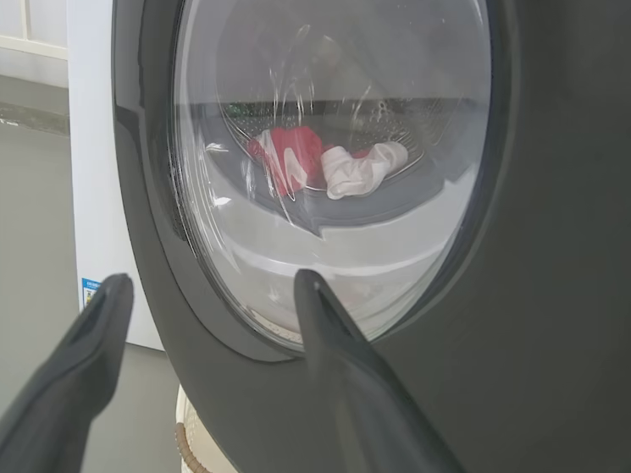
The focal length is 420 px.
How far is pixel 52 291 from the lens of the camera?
0.701 meters

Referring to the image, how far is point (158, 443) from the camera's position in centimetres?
54.5

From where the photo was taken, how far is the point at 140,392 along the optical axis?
1.973ft

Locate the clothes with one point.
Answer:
(330,161)

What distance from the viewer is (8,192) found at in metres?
0.914

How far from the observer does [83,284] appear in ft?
1.863

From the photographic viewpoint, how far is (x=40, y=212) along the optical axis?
88.6 cm

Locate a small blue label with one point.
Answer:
(89, 288)

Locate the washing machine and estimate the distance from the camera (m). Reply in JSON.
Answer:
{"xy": [96, 129], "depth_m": 0.444}

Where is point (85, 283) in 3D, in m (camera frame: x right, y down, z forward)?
(-0.341, 0.072, 0.566)

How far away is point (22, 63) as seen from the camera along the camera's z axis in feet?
3.997

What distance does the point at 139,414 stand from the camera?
22.47 inches
